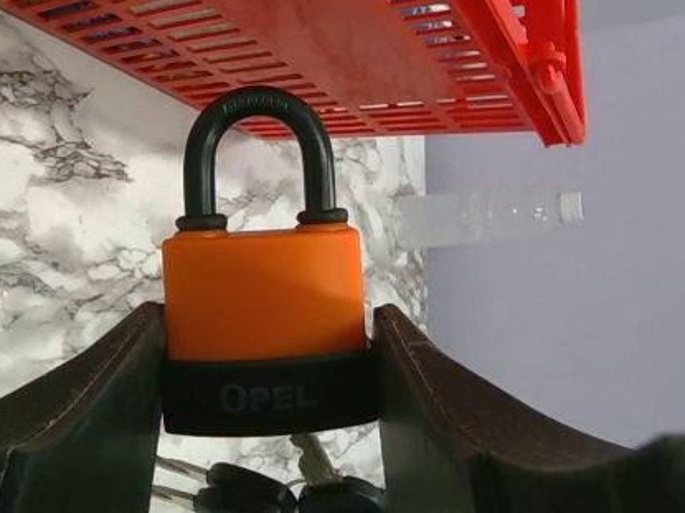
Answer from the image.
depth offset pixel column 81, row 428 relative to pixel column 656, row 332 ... -71 centimeters
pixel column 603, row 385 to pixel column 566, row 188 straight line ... 25 centimeters
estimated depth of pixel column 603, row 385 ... 81 centimeters
